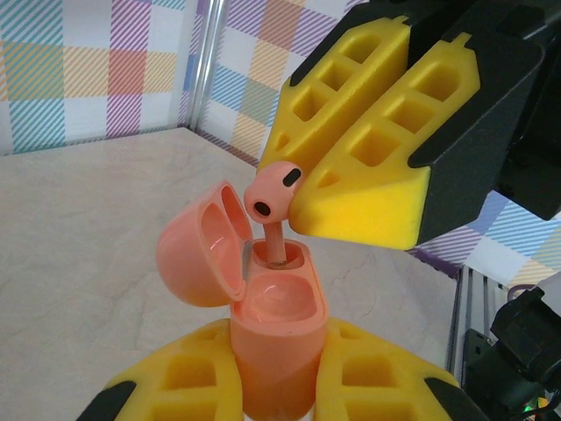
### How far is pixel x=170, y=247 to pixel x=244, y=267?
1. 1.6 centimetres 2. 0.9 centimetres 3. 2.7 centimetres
3

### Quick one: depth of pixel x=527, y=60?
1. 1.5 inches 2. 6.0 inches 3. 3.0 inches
3

